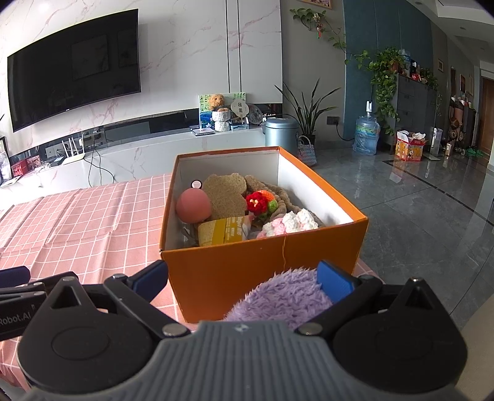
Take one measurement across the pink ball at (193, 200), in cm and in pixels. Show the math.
Physical size ≈ 5.1 cm
Opposite edges: (193, 188), (193, 223)
Size in pixels = 223 - 188 = 35 px
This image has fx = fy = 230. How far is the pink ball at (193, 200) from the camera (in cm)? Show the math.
Distance = focal length * physical size / size in pixels = 230 * 5.1 / 35 = 33.5 cm
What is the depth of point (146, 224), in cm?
42.9
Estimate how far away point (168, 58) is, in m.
1.430
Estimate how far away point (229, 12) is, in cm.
136.1
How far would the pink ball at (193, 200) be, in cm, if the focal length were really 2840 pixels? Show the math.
Distance = focal length * physical size / size in pixels = 2840 * 5.1 / 35 = 413.8 cm
